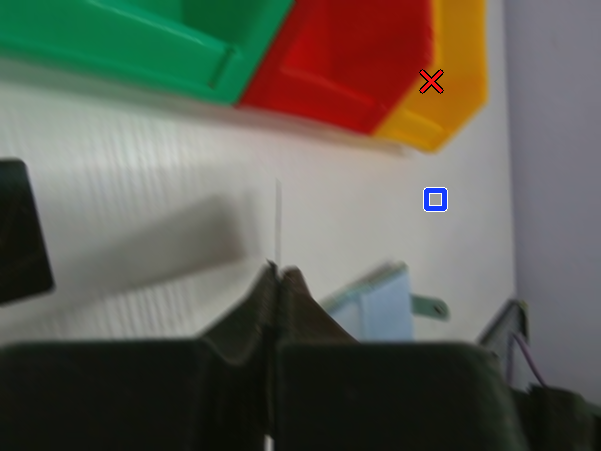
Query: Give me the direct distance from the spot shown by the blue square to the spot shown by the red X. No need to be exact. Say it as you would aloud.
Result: fourteen centimetres
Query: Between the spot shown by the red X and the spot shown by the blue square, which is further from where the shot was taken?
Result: the spot shown by the blue square
